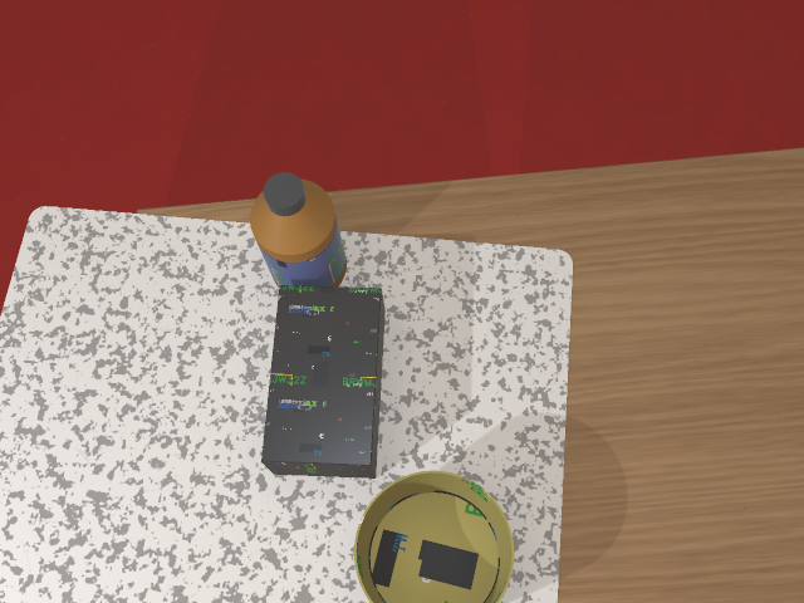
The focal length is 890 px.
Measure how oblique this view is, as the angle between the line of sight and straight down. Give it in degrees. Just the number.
21
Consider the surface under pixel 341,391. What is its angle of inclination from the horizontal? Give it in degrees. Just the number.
0
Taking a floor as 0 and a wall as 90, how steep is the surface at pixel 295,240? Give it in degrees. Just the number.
54
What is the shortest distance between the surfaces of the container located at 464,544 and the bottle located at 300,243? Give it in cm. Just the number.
18.1
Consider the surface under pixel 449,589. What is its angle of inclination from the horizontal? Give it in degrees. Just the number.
0
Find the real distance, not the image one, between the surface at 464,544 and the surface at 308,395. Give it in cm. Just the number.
16.7
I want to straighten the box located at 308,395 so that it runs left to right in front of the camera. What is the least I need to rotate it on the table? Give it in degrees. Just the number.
87
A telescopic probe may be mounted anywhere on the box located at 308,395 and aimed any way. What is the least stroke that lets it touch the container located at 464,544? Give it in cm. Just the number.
2.0
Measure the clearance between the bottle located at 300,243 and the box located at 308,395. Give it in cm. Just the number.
0.8
